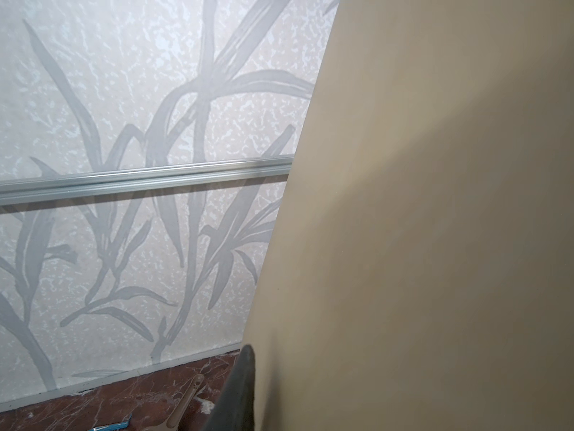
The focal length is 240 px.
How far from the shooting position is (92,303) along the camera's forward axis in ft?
1.489

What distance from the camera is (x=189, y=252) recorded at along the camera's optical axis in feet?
1.579

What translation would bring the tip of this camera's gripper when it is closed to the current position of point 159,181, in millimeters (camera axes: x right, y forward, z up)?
(-205, 291, 103)

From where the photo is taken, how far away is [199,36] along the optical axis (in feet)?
1.225

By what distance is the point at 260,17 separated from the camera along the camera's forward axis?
0.391 metres

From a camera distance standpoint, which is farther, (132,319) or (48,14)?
(132,319)

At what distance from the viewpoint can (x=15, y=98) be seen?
328 millimetres

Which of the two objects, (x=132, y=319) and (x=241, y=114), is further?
(x=132, y=319)

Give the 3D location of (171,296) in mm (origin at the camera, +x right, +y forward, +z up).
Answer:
(-246, 499, -160)

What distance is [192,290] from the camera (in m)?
0.509

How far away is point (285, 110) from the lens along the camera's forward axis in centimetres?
44.9

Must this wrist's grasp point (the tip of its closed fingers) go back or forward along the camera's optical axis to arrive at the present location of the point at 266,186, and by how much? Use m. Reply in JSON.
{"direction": "forward", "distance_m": 0.392}

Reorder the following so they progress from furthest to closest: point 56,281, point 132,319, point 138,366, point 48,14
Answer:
point 138,366 > point 132,319 > point 56,281 > point 48,14

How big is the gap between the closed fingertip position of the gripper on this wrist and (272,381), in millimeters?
22

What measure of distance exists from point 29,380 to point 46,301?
18.0 centimetres

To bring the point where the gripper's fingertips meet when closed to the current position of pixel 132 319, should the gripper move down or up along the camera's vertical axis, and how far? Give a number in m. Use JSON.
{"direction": "down", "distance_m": 0.152}

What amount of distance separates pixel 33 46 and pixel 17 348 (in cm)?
50.0

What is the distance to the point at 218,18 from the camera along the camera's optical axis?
0.374 meters

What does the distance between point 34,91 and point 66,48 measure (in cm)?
7.5

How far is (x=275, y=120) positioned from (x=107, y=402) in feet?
1.948

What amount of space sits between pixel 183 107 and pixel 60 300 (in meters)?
0.409

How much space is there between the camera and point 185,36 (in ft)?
1.207

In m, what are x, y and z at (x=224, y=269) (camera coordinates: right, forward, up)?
(-0.138, 0.517, -0.110)

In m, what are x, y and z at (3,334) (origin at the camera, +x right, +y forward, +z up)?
(-0.529, 0.422, -0.207)

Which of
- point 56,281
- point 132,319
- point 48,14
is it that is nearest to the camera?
point 48,14

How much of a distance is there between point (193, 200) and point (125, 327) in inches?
11.67
